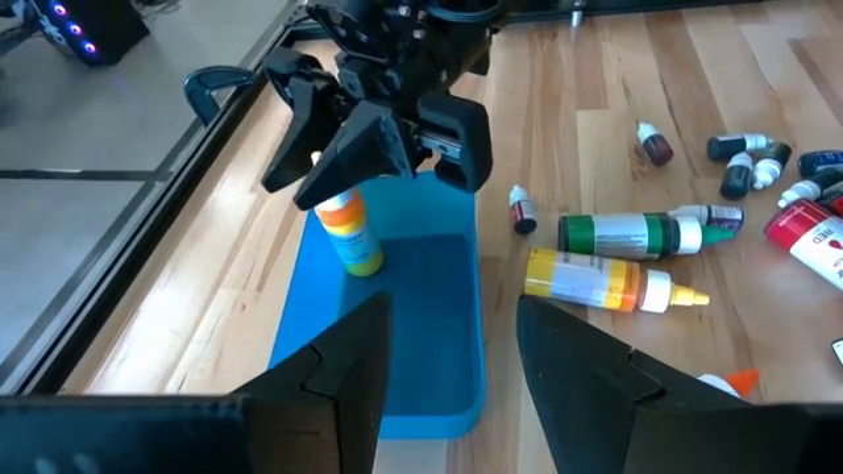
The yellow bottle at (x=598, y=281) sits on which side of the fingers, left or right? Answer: Easy: right.
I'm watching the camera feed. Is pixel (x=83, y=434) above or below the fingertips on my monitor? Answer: In the picture, pixel (x=83, y=434) is below the fingertips.
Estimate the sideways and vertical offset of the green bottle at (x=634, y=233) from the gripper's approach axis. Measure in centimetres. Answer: It's 13.9 centimetres right and 4.4 centimetres down.
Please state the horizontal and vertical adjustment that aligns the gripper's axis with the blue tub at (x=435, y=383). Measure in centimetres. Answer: Move the gripper 0.3 centimetres left and 13.5 centimetres down.
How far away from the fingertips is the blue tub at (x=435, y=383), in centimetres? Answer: About 19.7 centimetres.
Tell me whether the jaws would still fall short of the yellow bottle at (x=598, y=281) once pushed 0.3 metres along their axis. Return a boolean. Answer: False
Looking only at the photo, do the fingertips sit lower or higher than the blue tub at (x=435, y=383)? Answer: The fingertips are higher in the photo.
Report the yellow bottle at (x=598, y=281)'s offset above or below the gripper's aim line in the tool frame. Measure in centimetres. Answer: It's 6.8 centimetres down in the gripper's frame.
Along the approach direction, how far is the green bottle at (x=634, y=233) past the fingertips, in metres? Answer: Estimated 0.191 metres.
